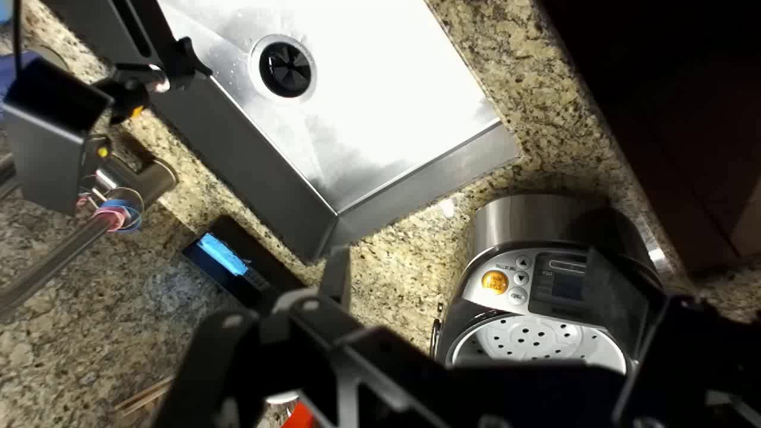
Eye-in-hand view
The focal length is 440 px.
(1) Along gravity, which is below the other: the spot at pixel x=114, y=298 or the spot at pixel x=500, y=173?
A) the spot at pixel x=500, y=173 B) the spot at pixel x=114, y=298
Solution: A)
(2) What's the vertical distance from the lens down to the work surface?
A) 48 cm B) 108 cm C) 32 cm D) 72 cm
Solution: A)
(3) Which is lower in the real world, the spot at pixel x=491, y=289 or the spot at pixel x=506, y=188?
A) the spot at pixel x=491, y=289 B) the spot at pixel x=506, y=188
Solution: B)
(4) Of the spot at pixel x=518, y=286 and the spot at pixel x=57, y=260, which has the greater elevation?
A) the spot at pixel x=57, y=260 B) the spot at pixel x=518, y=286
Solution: A)
